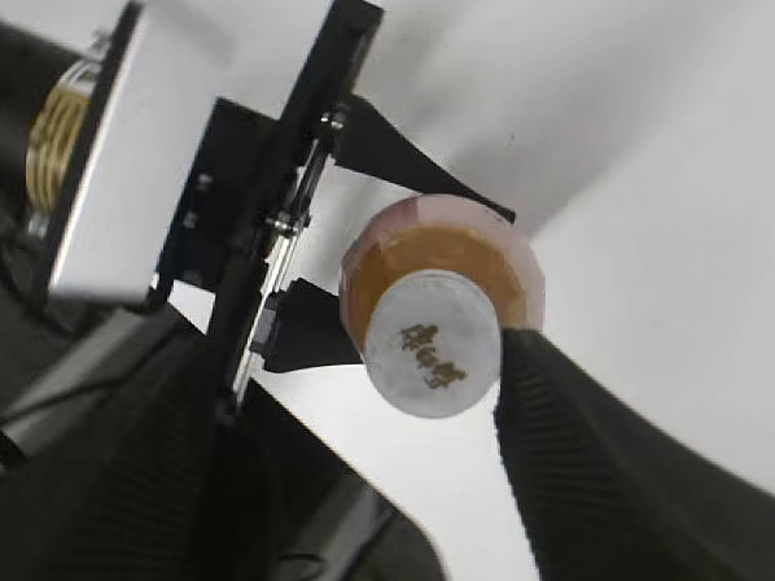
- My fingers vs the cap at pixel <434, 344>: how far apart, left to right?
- right: 0.6 inches
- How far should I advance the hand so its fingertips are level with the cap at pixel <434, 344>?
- 0.4 inches
